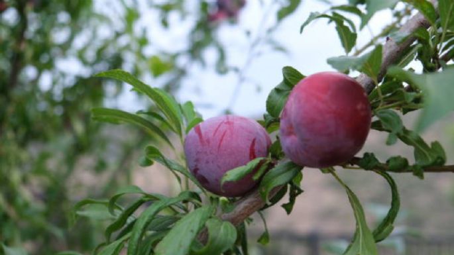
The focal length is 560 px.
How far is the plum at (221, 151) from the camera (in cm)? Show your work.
Opposite edges: (184, 145), (270, 145)
Physical size ≈ 6.6 cm
Apparent size = 270 − 184 = 86 px
Distance from the camera = focal length × physical size ÷ apparent size = 560 × 6.6 ÷ 86 = 43.0 cm
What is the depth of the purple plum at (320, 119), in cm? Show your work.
Opposite edges: (325, 71), (325, 167)
Physical size ≈ 6.1 cm
Apparent size = 167 − 71 = 96 px
Distance from the camera = focal length × physical size ÷ apparent size = 560 × 6.1 ÷ 96 = 35.6 cm
